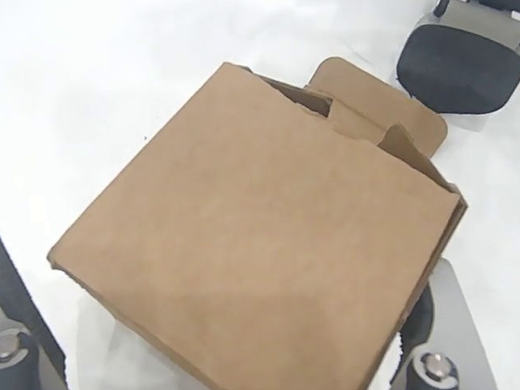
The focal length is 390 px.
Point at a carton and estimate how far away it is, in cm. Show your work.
Position in the image: (262, 260)
Endpoints: (144, 147), (394, 335)
Apparent size = sqrt((394 - 144)**2 + (335 - 147)**2) = 313 px
Actual size ~ 8.2 cm
Depth = focal length * actual size / apparent size = 390 * 8.2 / 313 = 10.2 cm
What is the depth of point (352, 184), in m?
0.107
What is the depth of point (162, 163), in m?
0.108
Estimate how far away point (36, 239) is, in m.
0.180
